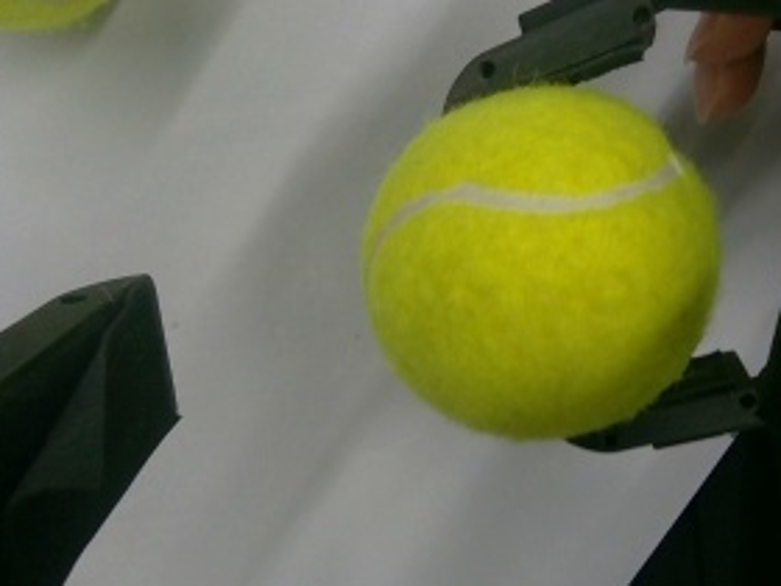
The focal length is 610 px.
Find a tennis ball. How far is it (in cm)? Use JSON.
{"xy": [542, 241], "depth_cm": 7.7}
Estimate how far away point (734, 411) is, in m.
0.12
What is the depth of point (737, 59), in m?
0.15
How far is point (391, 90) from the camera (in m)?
0.18
